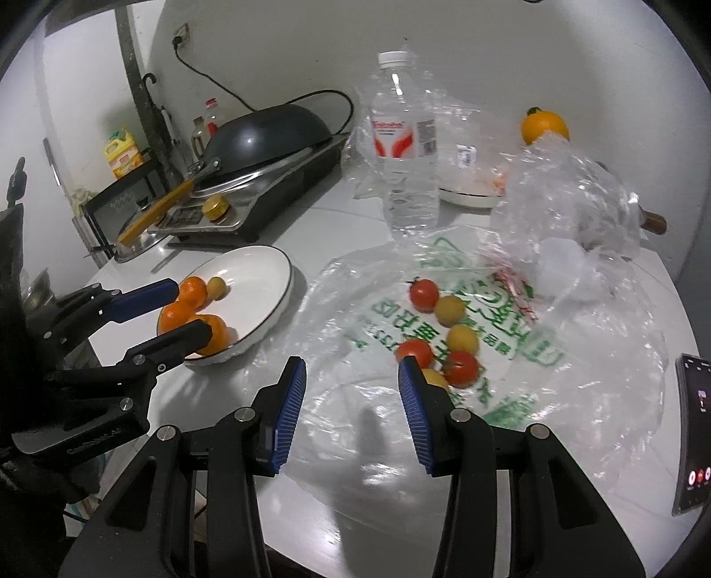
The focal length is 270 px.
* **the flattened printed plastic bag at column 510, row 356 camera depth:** 19 cm
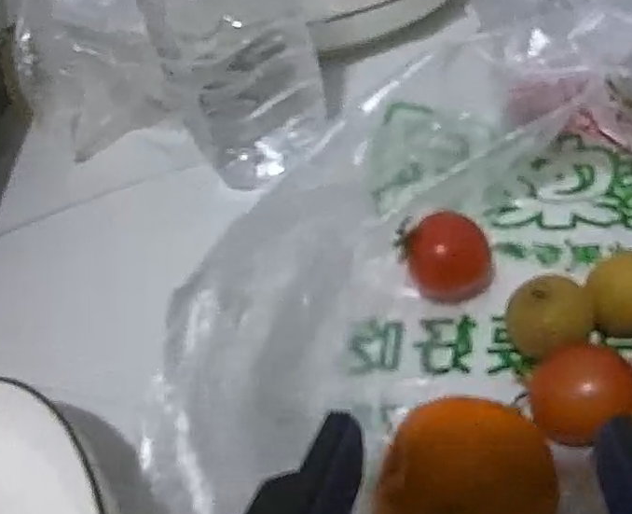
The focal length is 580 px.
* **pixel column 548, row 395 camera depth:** 13 cm
